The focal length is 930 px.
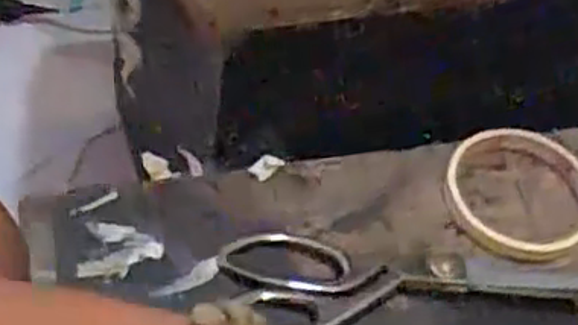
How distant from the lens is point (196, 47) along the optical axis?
0.791 metres

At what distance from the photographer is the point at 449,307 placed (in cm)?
53.0

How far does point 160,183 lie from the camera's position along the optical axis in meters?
0.565

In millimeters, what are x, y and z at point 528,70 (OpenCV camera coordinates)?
(166, -64, 680)

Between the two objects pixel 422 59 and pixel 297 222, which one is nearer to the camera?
pixel 297 222

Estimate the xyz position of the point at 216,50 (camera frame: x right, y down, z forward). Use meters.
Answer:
(-0.062, -0.096, 0.798)

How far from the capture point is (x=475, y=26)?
654 millimetres

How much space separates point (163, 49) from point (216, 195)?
27.5cm

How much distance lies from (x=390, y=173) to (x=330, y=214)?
45mm

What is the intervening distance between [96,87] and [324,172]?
727 millimetres

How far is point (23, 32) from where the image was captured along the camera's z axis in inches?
48.14

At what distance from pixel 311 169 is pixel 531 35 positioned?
0.186 meters

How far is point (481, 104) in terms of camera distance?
708 mm

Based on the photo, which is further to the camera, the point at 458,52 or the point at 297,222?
the point at 458,52

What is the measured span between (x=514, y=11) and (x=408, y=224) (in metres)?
0.170

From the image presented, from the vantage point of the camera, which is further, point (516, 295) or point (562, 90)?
point (562, 90)

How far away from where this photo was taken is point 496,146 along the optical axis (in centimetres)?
60.5

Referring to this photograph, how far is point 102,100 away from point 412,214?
765 millimetres

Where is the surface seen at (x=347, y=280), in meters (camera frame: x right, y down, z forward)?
(0.033, 0.067, 0.538)

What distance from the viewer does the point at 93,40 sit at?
120.3 cm

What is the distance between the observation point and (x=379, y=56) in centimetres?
68.7
